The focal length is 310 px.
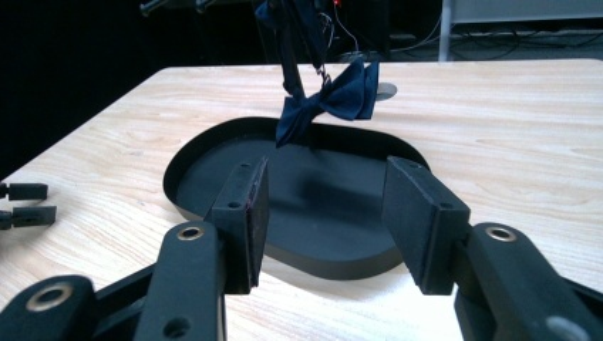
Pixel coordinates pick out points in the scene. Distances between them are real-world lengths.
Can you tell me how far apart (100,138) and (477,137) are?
0.579m

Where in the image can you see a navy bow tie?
(334,95)

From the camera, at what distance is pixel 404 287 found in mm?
227

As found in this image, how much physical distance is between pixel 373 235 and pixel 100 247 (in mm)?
292

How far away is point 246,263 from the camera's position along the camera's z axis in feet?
0.245

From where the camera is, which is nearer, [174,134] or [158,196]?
[158,196]

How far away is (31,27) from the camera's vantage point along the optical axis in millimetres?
755

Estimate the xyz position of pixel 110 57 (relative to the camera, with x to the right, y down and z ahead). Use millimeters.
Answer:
(-597, -354, 960)

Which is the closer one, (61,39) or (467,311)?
(467,311)

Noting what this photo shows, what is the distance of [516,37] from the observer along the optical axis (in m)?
1.669

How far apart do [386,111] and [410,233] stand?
0.329m

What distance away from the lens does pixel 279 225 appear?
0.965 ft

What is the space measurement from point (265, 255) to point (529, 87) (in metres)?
0.352

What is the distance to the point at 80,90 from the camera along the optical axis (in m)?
0.869

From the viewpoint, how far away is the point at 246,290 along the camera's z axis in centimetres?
7.8

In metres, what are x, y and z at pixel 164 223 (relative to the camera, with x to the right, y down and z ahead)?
(-0.150, 0.059, 0.339)

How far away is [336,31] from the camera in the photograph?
1920 millimetres

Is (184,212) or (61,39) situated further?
(61,39)
